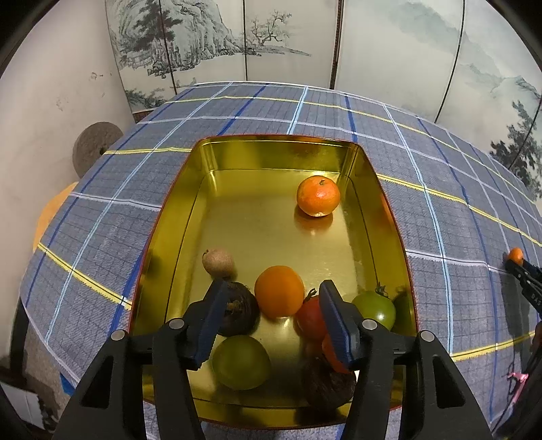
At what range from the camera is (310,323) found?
0.399 ft

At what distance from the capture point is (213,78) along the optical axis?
0.921 metres

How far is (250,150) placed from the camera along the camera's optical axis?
0.700ft

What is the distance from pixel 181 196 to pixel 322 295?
143 mm

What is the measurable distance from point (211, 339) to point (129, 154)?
1.134ft

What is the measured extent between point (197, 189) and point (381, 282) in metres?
0.198

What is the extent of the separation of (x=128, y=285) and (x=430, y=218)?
0.341 meters

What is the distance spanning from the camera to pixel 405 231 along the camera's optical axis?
0.193m

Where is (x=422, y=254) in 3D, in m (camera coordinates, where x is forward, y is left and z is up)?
(0.176, -0.159, -0.027)

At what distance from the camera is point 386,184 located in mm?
233

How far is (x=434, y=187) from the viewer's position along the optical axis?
0.776 feet

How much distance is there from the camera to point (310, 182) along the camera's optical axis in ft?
0.605

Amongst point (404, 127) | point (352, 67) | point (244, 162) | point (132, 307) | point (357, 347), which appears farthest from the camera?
point (352, 67)

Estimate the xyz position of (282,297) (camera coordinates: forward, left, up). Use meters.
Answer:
(0.126, -0.007, -0.043)

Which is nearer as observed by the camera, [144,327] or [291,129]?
[144,327]

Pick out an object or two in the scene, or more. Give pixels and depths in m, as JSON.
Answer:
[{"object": "orange", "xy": [278, 291], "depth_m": 0.126}, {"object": "gold tin", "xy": [271, 149], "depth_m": 0.212}]

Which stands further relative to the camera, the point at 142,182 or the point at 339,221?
the point at 142,182

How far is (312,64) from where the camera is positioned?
65.6cm
